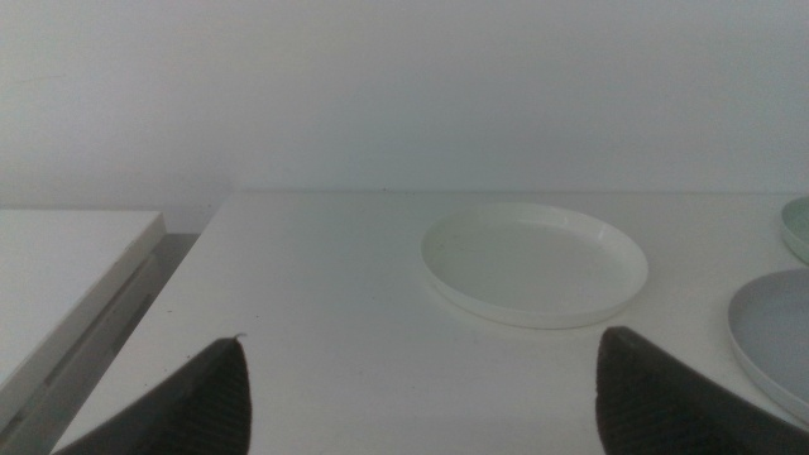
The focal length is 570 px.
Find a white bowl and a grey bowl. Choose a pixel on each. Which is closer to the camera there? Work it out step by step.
White bowl: at (534, 263), depth ≈ 49.0 cm
Grey bowl: at (772, 335), depth ≈ 40.1 cm
Depths: 40.1 < 49.0
Answer: grey bowl
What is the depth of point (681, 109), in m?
0.599
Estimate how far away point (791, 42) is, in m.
0.568
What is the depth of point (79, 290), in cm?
45.2
